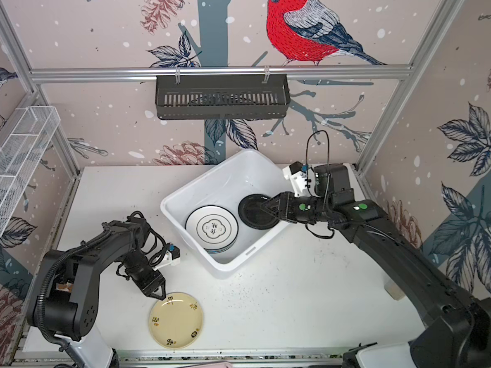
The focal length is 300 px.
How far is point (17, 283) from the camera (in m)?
0.913
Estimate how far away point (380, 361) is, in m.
0.586
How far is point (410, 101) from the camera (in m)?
0.991
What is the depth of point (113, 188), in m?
1.188
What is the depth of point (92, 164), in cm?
126.2
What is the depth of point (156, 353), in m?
0.815
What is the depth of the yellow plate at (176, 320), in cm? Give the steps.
Edge pixels: (151, 333), (201, 307)
Real size ~ 15.6 cm
Size in pixels = sqrt((201 - 151)**2 + (333 - 307)**2) = 56 px
Depth = focal length * real size / size in pixels = 300 * 15.6 / 56 = 83.6 cm
